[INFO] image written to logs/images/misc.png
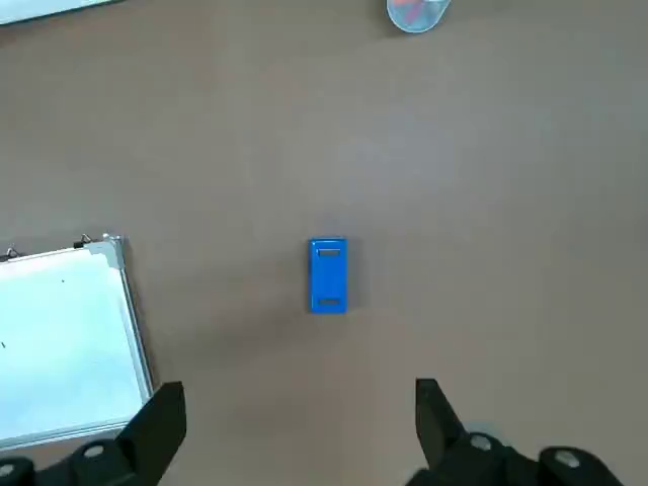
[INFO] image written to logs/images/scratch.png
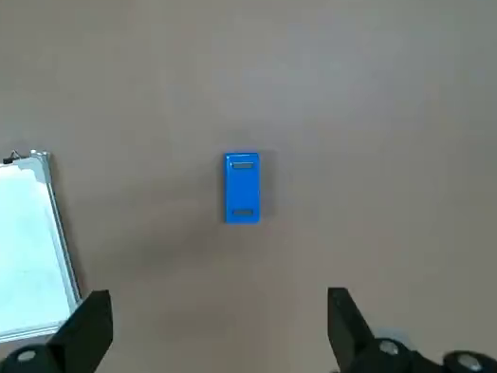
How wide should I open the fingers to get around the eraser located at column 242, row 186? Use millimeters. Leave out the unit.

53

